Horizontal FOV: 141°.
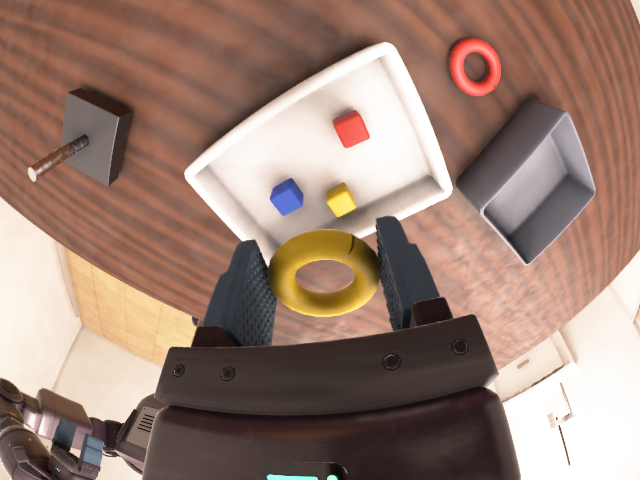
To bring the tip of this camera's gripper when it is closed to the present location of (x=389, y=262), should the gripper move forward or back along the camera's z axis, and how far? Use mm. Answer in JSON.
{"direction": "back", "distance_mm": 38}

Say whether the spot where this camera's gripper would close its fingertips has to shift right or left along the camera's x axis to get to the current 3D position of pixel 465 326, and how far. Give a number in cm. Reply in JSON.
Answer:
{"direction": "right", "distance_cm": 3.7}

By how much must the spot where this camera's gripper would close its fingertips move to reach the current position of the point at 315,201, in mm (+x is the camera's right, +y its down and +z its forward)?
(-6, -51, 153)

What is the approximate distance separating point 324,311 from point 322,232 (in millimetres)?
49

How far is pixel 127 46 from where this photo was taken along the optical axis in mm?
174

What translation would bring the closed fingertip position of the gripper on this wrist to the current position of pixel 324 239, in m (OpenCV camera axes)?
(0.001, -0.009, -0.021)

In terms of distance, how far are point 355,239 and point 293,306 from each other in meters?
0.05

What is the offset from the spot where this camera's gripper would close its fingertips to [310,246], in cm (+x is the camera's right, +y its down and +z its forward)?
(-0.5, -0.6, -2.1)

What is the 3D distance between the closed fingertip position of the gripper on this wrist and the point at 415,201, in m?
0.16

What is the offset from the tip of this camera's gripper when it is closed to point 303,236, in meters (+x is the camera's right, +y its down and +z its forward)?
(-0.008, -0.010, -0.018)

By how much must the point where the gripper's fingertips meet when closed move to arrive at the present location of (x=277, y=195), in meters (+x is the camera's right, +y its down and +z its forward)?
(-0.042, -0.053, 0.119)

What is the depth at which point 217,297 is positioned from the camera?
0.311ft

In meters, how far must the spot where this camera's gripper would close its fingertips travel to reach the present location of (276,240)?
0.19

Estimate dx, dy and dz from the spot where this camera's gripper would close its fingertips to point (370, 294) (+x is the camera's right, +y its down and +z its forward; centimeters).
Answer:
(2.5, 1.9, -0.1)

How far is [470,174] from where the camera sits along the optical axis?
0.865 ft

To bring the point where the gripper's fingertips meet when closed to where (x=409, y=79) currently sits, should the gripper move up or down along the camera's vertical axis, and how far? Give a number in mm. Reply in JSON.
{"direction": "up", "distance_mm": 136}

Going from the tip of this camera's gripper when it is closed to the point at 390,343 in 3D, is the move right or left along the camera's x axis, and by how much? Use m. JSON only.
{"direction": "right", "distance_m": 0.017}

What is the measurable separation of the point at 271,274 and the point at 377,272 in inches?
1.98

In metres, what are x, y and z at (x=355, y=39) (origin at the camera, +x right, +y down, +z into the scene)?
(0.034, -0.191, 0.195)

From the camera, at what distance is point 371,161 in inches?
10.04
